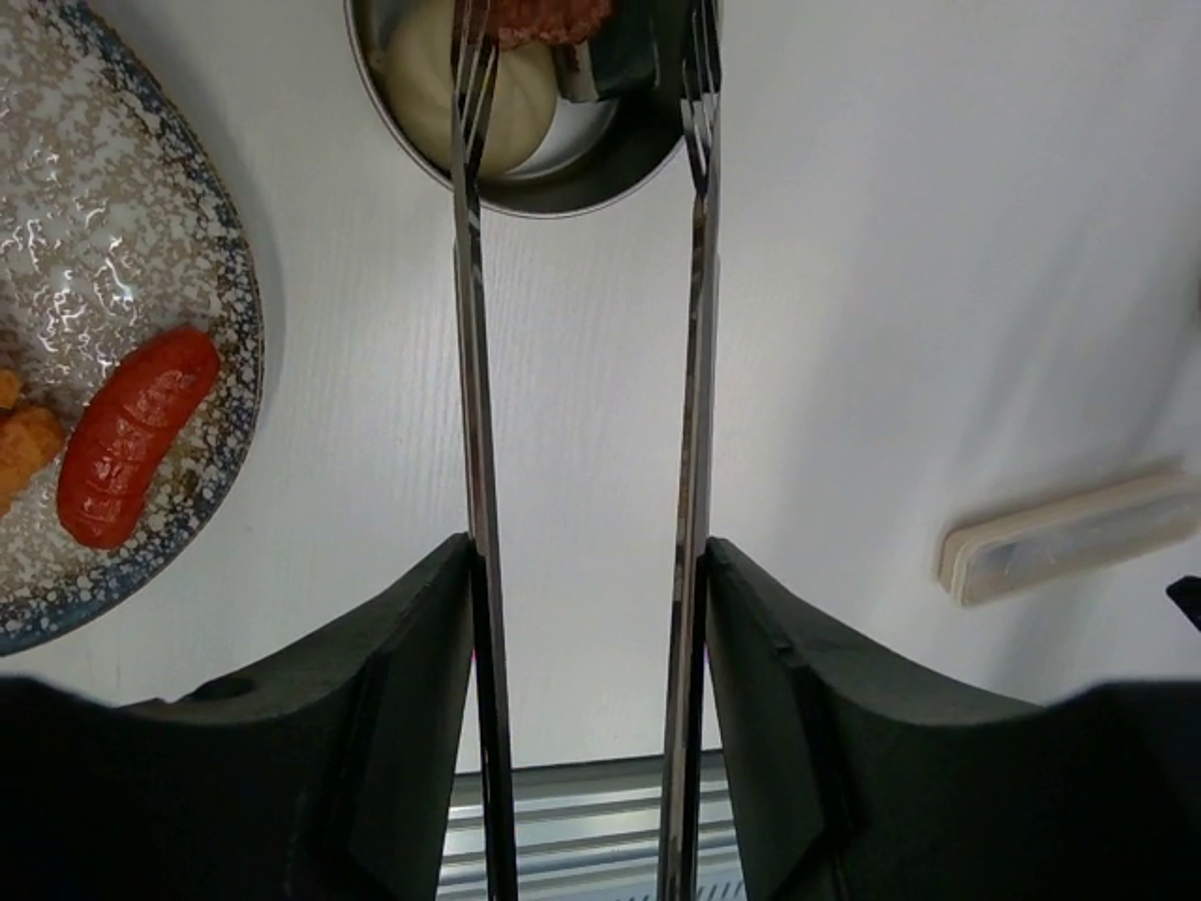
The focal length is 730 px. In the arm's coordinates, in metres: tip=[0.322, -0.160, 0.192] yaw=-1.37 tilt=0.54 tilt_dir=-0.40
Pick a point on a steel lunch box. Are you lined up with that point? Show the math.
Steel lunch box: at (400, 137)
Spot straight below the gripper: (457, 330)
Error right in the image: about -0.022 m
Error up in the image: about 0.076 m
Image right, in the arm's axes = (cos(yaw), sin(yaw)) = (cos(-1.37), sin(-1.37)) = (0.199, -0.980)
Image up, in the arm's axes = (-sin(yaw), cos(yaw)) = (0.980, 0.199)
Move = error right * image right + error up * image up = -0.022 * (0.199, -0.980) + 0.076 * (0.980, 0.199) = (0.070, 0.037) m
Goal = tip + move = (0.322, -0.160) + (0.070, 0.037) = (0.392, -0.123) m
Length of the move = sqrt(0.070^2 + 0.037^2) = 0.079 m
Lined up (within 0.02 m)? 0.079 >= 0.02, so no
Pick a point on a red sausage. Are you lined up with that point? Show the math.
Red sausage: at (134, 432)
Spot straight below the gripper: (457, 330)
Error right in the image: about -0.119 m
Error up in the image: about -0.019 m
Image right, in the arm's axes = (cos(yaw), sin(yaw)) = (cos(-1.37), sin(-1.37)) = (0.199, -0.980)
Image up, in the arm's axes = (-sin(yaw), cos(yaw)) = (0.980, 0.199)
Move = error right * image right + error up * image up = -0.119 * (0.199, -0.980) + (-0.019) * (0.980, 0.199) = (-0.042, 0.113) m
Goal = tip + move = (0.322, -0.160) + (-0.042, 0.113) = (0.280, -0.047) m
Length of the move = sqrt((-0.042)^2 + 0.113^2) = 0.121 m
Lined up (within 0.02 m)? 0.121 >= 0.02, so no
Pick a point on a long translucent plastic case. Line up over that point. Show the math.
Long translucent plastic case: at (1070, 535)
Spot straight below the gripper: (457, 330)
Error right in the image: about 0.381 m
Error up in the image: about -0.158 m
Image right, in the arm's axes = (cos(yaw), sin(yaw)) = (cos(-1.37), sin(-1.37)) = (0.199, -0.980)
Image up, in the arm's axes = (-sin(yaw), cos(yaw)) = (0.980, 0.199)
Move = error right * image right + error up * image up = 0.381 * (0.199, -0.980) + (-0.158) * (0.980, 0.199) = (-0.079, -0.405) m
Goal = tip + move = (0.322, -0.160) + (-0.079, -0.405) = (0.243, -0.565) m
Length of the move = sqrt((-0.079)^2 + (-0.405)^2) = 0.413 m
Already lined up (within 0.02 m)? 0.413 >= 0.02, so no
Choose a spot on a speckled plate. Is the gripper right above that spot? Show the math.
Speckled plate: at (113, 209)
Spot straight below the gripper: (457, 330)
Error right in the image: about -0.115 m
Error up in the image: about 0.053 m
Image right, in the arm's axes = (cos(yaw), sin(yaw)) = (cos(-1.37), sin(-1.37)) = (0.199, -0.980)
Image up, in the arm's axes = (-sin(yaw), cos(yaw)) = (0.980, 0.199)
Move = error right * image right + error up * image up = -0.115 * (0.199, -0.980) + 0.053 * (0.980, 0.199) = (0.029, 0.123) m
Goal = tip + move = (0.322, -0.160) + (0.029, 0.123) = (0.351, -0.037) m
Length of the move = sqrt(0.029^2 + 0.123^2) = 0.126 m
Lined up (within 0.02 m)? 0.126 >= 0.02, so no
